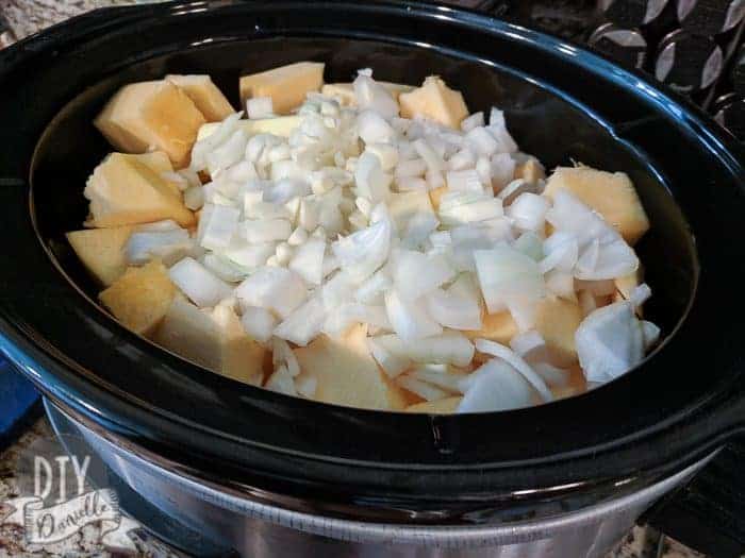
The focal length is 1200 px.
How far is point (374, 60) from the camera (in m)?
0.593
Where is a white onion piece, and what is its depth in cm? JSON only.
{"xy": [610, 341], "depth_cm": 47.0}
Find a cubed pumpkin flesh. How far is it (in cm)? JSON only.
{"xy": [348, 372], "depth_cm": 46.6}
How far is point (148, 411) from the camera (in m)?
0.392
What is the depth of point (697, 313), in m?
0.450
